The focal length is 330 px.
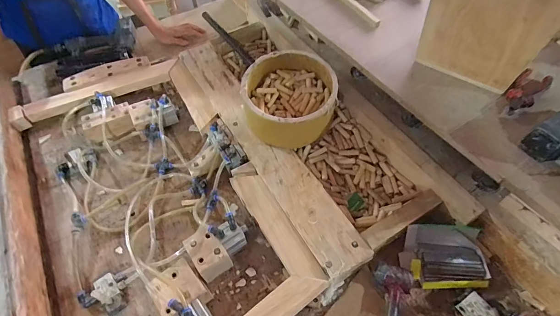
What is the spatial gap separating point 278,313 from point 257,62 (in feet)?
1.79

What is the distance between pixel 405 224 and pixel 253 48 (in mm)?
709

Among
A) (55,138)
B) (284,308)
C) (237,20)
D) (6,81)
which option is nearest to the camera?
(284,308)

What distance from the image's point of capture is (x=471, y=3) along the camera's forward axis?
58.9cm

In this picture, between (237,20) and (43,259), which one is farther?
(237,20)

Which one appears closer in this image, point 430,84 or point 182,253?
point 182,253

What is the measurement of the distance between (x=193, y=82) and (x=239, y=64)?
0.16 meters

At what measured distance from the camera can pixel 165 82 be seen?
1015 millimetres

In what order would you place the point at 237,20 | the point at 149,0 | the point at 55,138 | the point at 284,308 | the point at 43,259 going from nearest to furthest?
the point at 284,308 < the point at 43,259 < the point at 55,138 < the point at 237,20 < the point at 149,0

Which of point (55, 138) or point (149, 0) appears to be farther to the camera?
point (149, 0)

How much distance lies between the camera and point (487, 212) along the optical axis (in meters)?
0.62

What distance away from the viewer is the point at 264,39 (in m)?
1.05

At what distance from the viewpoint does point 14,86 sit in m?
1.01

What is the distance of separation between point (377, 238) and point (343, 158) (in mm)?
220

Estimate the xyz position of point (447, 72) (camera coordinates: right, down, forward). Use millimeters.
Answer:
(362, -184, 705)

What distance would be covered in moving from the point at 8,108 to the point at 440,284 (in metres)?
1.15

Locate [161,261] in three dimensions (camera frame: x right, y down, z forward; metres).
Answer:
(-0.246, 0.215, 0.675)

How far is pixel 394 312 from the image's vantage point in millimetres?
588

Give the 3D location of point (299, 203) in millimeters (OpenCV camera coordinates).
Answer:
(40, 97, 690)

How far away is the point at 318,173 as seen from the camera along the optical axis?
0.76 m

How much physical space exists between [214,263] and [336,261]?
230mm

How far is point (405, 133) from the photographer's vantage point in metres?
0.73

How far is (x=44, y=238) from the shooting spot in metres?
0.73
